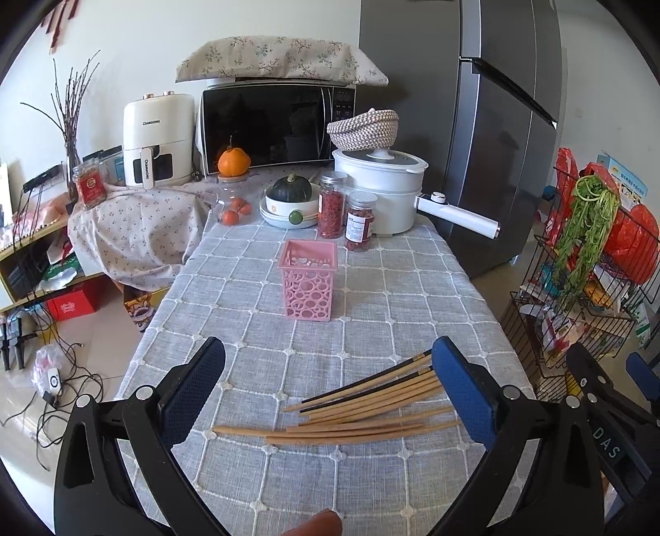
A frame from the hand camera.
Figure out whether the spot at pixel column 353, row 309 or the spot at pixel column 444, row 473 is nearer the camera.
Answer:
spot at pixel column 444, row 473
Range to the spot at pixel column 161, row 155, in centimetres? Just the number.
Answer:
55.7
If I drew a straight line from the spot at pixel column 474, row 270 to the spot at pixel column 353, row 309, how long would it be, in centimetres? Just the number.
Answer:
77.3
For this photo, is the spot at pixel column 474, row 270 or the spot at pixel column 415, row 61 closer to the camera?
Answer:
spot at pixel column 415, row 61
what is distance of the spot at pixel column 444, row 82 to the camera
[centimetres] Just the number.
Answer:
53.0
